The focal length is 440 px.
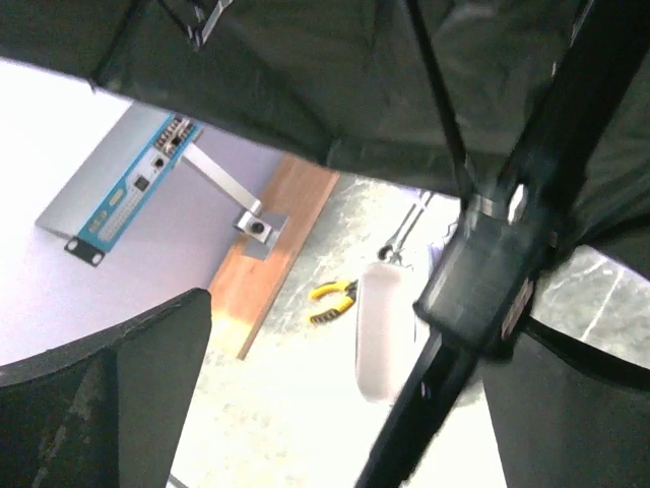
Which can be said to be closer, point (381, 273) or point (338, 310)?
point (381, 273)

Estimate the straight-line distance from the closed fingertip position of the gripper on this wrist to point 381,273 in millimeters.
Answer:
430

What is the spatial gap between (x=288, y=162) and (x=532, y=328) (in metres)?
0.903

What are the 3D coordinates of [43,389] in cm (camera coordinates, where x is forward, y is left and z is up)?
(7.5, 4.6, -2.4)

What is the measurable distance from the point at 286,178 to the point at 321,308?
0.357 meters

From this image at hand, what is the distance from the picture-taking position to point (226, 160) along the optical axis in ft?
3.080

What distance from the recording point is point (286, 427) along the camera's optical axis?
2.015 feet

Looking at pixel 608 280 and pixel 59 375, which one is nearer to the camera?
pixel 59 375

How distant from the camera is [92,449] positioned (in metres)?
0.088

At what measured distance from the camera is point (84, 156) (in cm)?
79.4

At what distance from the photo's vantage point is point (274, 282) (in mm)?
788

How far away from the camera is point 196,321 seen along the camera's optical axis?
0.139 metres

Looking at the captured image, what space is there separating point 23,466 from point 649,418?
92 mm

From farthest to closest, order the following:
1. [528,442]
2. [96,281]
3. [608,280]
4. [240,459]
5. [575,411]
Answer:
1. [96,281]
2. [240,459]
3. [608,280]
4. [528,442]
5. [575,411]

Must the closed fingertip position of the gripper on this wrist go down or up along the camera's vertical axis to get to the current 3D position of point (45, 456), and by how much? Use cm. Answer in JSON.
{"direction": "down", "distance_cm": 1.7}

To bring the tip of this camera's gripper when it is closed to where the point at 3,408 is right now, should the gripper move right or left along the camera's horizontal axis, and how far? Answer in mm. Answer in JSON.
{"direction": "left", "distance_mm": 52}

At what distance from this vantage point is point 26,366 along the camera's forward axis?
3.43 inches

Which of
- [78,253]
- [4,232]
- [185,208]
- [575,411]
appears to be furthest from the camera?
[185,208]

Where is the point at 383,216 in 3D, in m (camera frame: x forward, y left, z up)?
(0.691, -0.093, 0.044)

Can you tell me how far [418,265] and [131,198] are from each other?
1.250ft

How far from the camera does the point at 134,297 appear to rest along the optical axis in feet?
2.794

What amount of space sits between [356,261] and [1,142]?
1.912 feet

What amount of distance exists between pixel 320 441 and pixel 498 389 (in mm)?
496

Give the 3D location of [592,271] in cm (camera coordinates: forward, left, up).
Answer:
(43.0, -27.4, -2.9)

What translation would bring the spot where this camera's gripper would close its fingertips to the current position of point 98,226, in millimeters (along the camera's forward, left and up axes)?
(405, 280, 40)

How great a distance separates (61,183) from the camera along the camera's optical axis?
771 mm

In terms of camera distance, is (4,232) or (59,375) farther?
(4,232)
